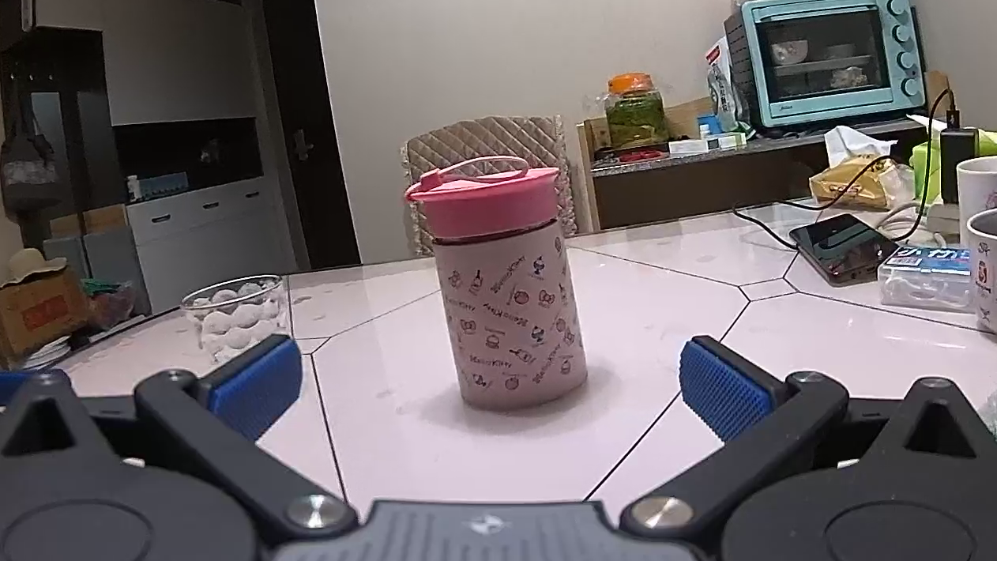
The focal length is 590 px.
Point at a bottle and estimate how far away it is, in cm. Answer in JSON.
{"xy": [502, 263], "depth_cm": 34.7}
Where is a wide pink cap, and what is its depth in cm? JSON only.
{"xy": [462, 206], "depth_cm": 34.7}
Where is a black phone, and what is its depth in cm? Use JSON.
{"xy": [844, 249], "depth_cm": 47.6}
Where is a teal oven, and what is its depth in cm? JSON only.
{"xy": [844, 53], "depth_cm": 118.4}
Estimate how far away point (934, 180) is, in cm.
52.1
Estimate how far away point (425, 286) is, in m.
0.721
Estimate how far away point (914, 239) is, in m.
0.470
